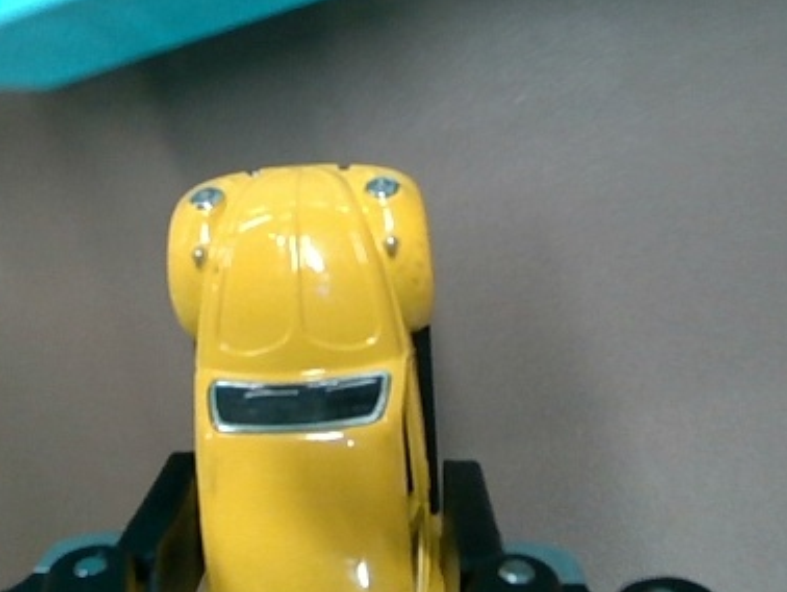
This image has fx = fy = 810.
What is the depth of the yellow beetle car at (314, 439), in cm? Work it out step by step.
Real size ≈ 4.0 cm
Edge pixels: (197, 448), (427, 432)
Apparent size = √((427 − 197)² + (448 − 432)²) = 231 px
Depth = focal length × real size / apparent size = 810 × 4.0 / 231 = 14.0 cm
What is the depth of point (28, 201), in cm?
28.2
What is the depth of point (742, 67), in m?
0.25
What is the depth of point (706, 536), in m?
0.26
